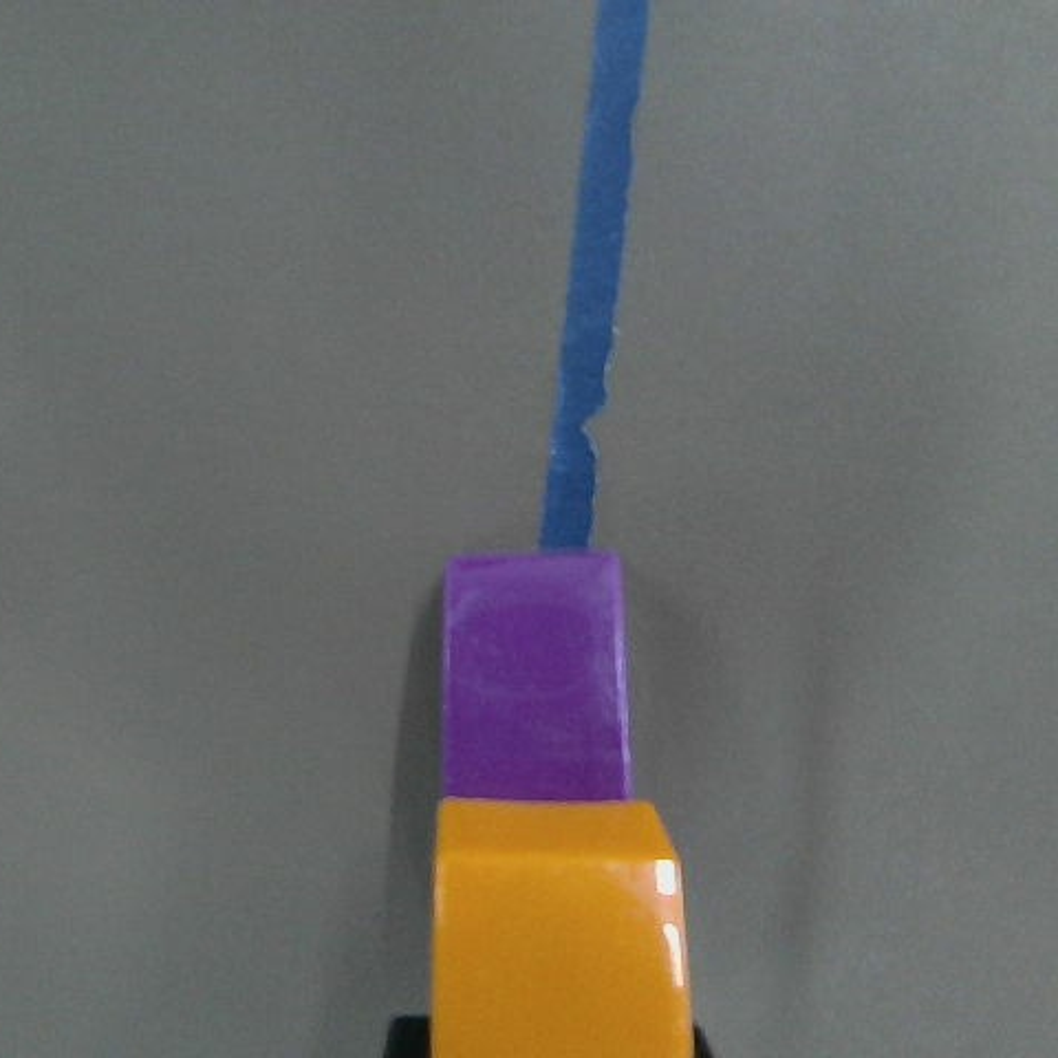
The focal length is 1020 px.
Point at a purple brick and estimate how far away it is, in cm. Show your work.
Pixel: (532, 673)
Edges: (441, 677), (627, 677)
Size in pixels = 627 − 441 = 186 px
Actual size ≈ 3.1 cm
Distance from the camera = focal length × actual size ÷ size in pixels = 1020 × 3.1 ÷ 186 = 17.0 cm
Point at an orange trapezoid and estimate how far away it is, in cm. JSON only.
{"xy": [554, 929], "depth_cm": 12.7}
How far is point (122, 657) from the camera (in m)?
0.206
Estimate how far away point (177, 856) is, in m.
0.207
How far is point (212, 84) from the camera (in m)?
0.201
